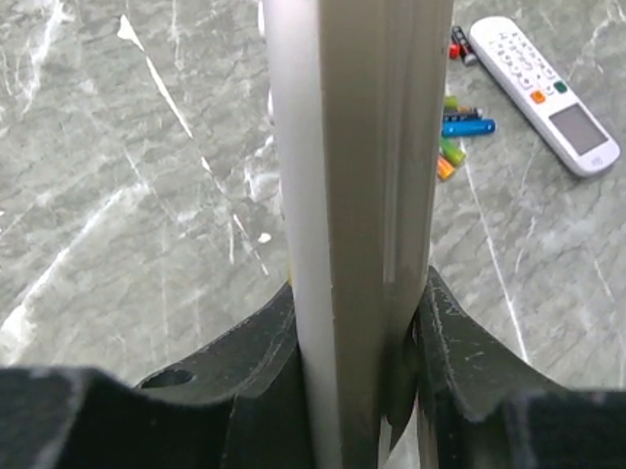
Query: From end to end, how long is the wider white remote located at (511, 60)? Use millimetres. No need to be exact. Use a full sentence.
Result: End to end, the wider white remote located at (511, 60) spans about 146 millimeters.
Query: what is distance of the blue battery located at (477, 127) to the camera
Use millimetres. No need to be exact. Use a full sentence.
Result: Relative to the camera, the blue battery located at (477, 127) sits at a depth of 396 millimeters.
Query: Please report the distance between the lens and the wider white remote located at (511, 60). Use millimetres. No need to be exact. Use a full sentence.
Result: The distance from the camera to the wider white remote located at (511, 60) is 422 millimeters.
